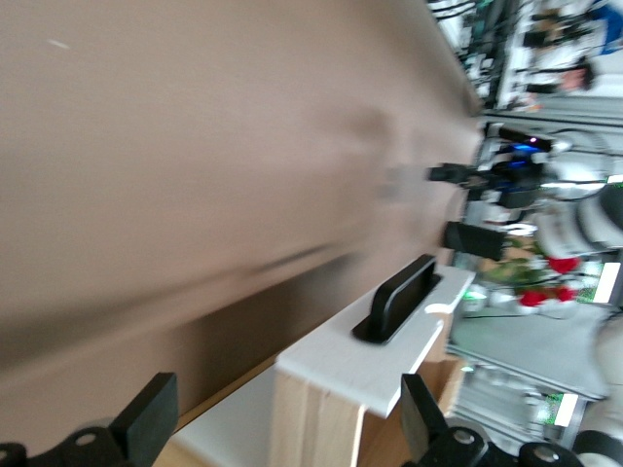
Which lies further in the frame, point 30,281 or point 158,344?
point 158,344

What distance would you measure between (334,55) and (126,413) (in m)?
0.420

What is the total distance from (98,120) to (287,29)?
20.8 centimetres

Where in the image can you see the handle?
(398,299)

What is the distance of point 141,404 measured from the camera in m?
0.123

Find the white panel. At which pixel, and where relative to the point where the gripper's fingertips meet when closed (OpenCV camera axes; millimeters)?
(380, 365), offset (59, 32, 115)

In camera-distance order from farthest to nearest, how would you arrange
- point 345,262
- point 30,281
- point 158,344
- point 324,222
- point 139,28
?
point 345,262
point 324,222
point 158,344
point 139,28
point 30,281

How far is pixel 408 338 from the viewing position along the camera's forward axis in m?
0.329

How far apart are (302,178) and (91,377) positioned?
0.920ft

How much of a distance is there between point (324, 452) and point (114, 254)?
0.209 meters

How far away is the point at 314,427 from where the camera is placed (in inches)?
10.87

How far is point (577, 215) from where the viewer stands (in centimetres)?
60.9

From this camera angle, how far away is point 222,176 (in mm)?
324

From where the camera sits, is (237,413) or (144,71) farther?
(237,413)

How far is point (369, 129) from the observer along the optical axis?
0.566m

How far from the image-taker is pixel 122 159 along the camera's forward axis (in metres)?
0.241

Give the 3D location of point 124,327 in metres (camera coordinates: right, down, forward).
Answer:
(-0.139, 0.065, 0.273)

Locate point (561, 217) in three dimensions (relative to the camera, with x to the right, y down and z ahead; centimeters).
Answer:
(41.8, -3.4, 63.4)

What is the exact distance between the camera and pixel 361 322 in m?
0.342
